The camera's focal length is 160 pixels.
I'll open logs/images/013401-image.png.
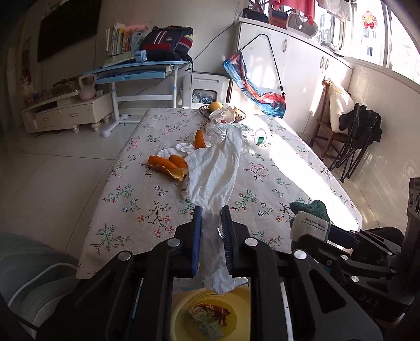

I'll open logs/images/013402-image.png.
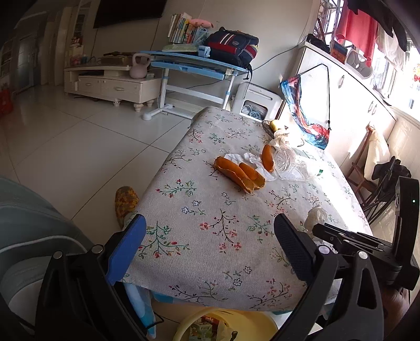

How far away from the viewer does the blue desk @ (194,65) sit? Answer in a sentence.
The blue desk @ (194,65) has a depth from the camera of 95.4 centimetres.
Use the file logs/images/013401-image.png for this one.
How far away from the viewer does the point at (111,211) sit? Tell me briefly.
The point at (111,211) is at a depth of 19.9 centimetres.
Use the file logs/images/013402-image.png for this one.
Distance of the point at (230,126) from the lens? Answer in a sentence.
By my estimate, the point at (230,126) is 42.5 centimetres from the camera.
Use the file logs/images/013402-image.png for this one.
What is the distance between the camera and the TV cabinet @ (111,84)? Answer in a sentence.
The z-distance from the camera to the TV cabinet @ (111,84) is 121.3 centimetres.
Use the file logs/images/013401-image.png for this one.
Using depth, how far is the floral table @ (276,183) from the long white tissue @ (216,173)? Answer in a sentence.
A straight line from the floral table @ (276,183) to the long white tissue @ (216,173) would be 19.6 centimetres long.
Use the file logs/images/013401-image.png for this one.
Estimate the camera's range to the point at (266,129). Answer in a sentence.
Measured from the camera, the point at (266,129) is 47.8 centimetres away.
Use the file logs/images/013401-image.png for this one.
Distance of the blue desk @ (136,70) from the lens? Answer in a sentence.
Relative to the camera, the blue desk @ (136,70) sits at a depth of 89.8 centimetres.
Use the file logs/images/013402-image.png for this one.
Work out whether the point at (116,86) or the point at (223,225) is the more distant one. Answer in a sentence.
Of the point at (116,86) and the point at (223,225), the one sitting further away is the point at (116,86).
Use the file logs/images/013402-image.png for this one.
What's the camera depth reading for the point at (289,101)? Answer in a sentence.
The range from the camera to the point at (289,101) is 102.3 centimetres.
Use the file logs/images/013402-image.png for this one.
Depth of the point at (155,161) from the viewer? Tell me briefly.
The depth of the point at (155,161) is 91.2 centimetres.
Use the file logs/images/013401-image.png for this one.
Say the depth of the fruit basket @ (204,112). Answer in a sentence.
The fruit basket @ (204,112) appears at a camera distance of 49.5 centimetres.
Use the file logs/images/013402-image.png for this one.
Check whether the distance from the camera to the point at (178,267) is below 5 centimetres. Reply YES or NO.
NO
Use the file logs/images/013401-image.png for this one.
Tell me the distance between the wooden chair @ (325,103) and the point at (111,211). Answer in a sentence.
The 3D distance between the wooden chair @ (325,103) and the point at (111,211) comes to 168.8 centimetres.
